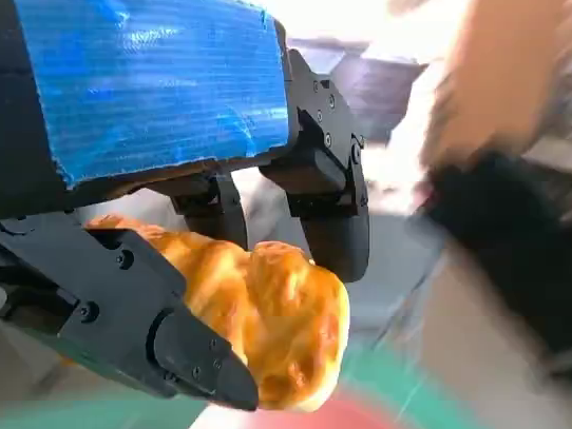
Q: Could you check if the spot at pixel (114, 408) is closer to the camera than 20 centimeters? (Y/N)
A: N.
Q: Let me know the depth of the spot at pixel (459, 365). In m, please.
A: I'd estimate 1.663 meters.
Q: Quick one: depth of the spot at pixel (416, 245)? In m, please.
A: It's about 1.021 meters away.
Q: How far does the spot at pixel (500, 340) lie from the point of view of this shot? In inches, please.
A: Roughly 74.4 inches.
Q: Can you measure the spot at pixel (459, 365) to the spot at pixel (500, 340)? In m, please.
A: Around 0.369 meters, point to point.
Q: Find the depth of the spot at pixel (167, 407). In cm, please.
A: Estimated at 44.9 centimeters.
